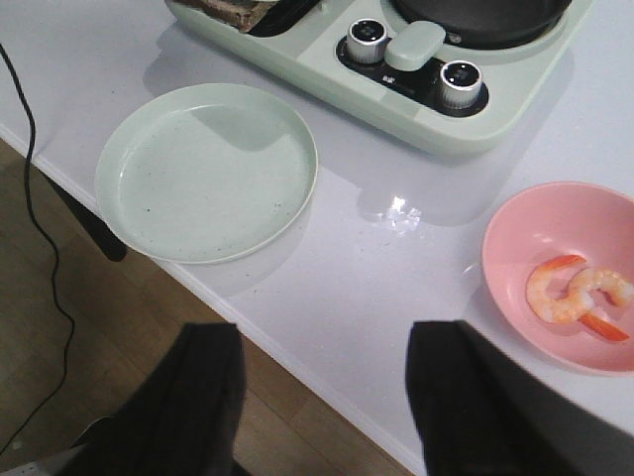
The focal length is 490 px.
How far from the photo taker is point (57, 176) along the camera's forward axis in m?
0.44

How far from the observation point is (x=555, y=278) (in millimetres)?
357

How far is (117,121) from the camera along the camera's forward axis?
1.534 ft

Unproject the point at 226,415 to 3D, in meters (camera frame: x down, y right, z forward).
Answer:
(0.035, -0.017, 0.092)

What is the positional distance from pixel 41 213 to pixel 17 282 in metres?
0.20

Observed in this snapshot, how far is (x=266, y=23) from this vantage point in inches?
17.16

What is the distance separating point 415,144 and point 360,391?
0.20m

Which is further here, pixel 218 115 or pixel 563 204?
pixel 218 115

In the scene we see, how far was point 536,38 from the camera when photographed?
416 mm

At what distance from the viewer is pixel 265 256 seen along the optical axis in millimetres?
390

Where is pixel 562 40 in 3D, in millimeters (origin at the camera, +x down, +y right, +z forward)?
(-157, 210, 416)

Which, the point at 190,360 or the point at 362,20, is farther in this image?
the point at 362,20

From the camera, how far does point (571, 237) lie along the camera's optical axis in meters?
0.36

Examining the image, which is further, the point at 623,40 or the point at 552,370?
the point at 623,40

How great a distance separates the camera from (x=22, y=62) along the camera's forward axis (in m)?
0.51

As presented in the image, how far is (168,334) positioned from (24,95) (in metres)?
0.80

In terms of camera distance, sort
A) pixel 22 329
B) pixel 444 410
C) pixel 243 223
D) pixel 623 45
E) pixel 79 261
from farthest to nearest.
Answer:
pixel 79 261 → pixel 22 329 → pixel 623 45 → pixel 243 223 → pixel 444 410

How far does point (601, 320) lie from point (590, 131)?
0.19m

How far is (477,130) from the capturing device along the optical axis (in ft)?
1.22

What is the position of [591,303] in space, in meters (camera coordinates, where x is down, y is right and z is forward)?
(0.053, 0.191, 0.338)

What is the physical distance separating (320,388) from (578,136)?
1.044ft

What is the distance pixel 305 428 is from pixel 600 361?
2.728ft

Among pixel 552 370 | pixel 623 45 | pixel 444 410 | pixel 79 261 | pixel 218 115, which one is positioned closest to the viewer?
pixel 444 410
